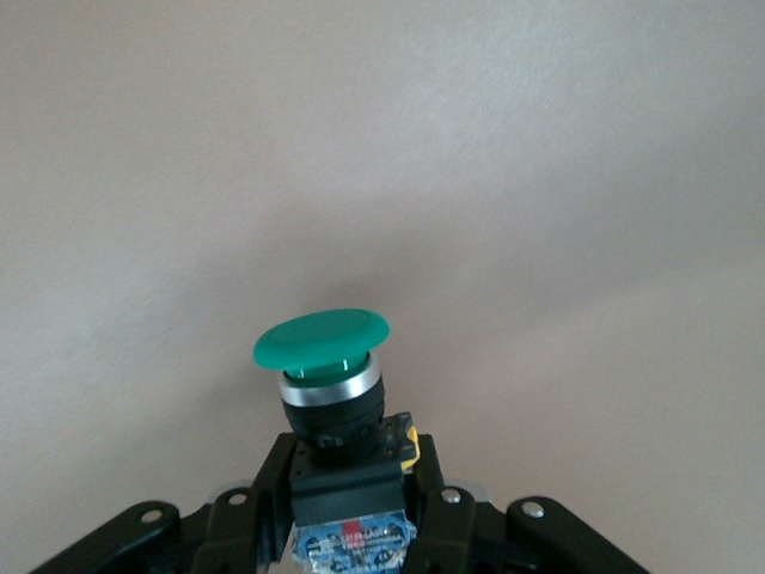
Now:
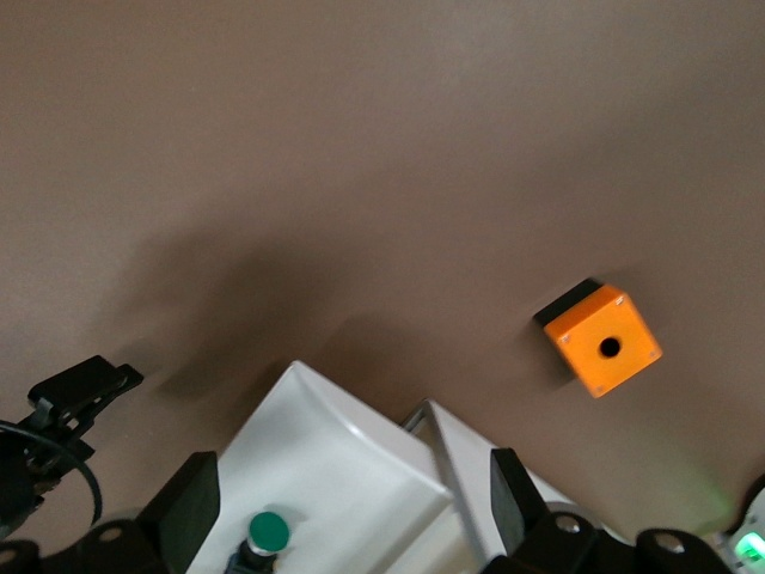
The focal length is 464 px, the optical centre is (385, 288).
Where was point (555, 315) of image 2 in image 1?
out of view
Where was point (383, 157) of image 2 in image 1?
[173, 445]
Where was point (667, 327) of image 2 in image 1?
out of view
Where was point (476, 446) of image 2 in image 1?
out of view
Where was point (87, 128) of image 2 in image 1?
out of view
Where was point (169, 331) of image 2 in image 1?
out of view
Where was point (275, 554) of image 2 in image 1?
out of view
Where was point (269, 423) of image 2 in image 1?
out of view
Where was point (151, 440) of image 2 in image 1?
out of view
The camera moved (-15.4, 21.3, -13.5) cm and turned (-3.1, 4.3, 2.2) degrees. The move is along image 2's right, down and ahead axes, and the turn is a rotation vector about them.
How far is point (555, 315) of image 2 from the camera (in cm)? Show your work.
Same point in image 1: out of view, so can't triangulate
Estimated depth ≈ 45.9 cm
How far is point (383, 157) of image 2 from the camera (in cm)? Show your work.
Same point in image 1: (173, 445)
Lens distortion: small
Without the rotation = (173, 445) rotated by (3.1, -4.3, -2.2) degrees = (139, 432)
Parallax in y = 432 - 157 = 275 px
Pixels from centre = 432 - 288 = 144 px
Depth = (focal length × move down - pixels from centre × move ahead) / parallax = (464 × 21.3 - 144 × (-13.5)) / 275 = (9883.2 - (-1944)) / 275 = 11827.2 / 275 = 43.0 cm
